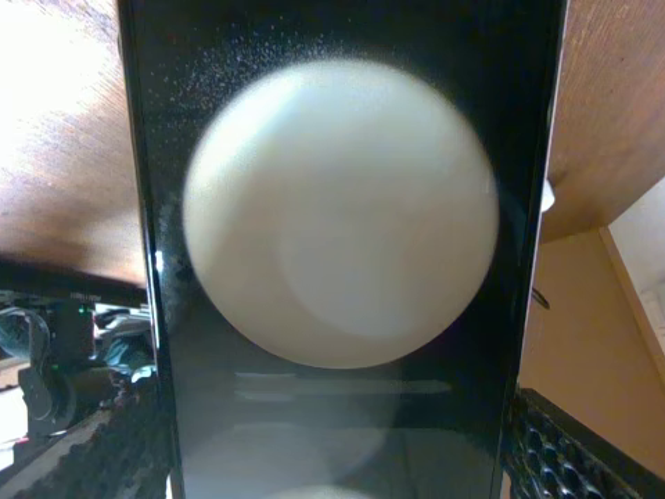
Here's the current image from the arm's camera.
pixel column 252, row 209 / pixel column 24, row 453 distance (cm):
52.5
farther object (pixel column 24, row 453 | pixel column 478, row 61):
pixel column 24, row 453
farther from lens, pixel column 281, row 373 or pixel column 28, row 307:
pixel column 28, row 307
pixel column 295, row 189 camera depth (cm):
7.9
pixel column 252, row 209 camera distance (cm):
8.0
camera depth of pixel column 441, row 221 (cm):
8.0
